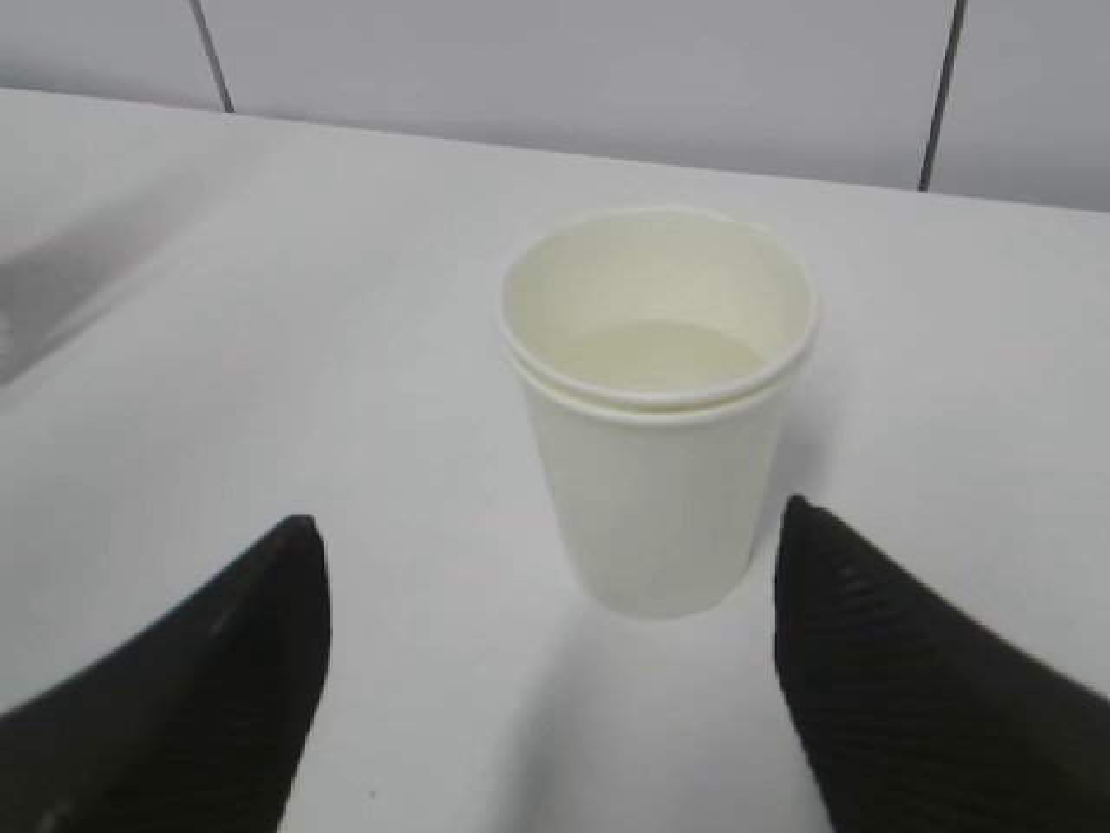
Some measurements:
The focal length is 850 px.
The cup has a width of 6.4 centimeters.
Seen from the camera, the cup lies at a depth of 23.2 centimeters.
Physically, the cup is about 10.5 centimeters in length.
